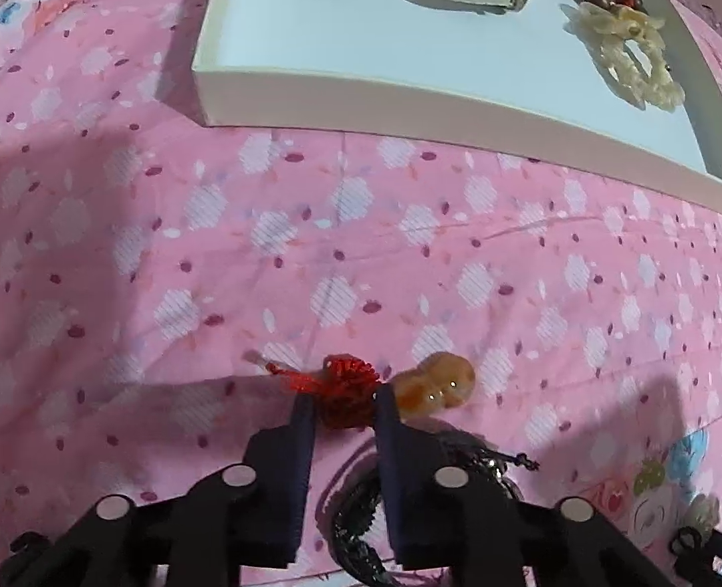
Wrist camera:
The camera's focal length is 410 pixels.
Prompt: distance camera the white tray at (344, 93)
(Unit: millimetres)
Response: Approximately 124 millimetres.

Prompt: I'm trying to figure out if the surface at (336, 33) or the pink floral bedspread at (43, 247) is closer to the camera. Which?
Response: The pink floral bedspread at (43, 247).

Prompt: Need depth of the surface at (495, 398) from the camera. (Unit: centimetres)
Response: Approximately 14.2 centimetres.

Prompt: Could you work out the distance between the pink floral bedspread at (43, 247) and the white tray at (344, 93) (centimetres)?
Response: Approximately 11.9 centimetres.

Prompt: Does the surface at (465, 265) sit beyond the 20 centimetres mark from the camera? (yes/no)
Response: No.

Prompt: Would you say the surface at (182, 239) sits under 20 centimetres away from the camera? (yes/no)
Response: Yes.

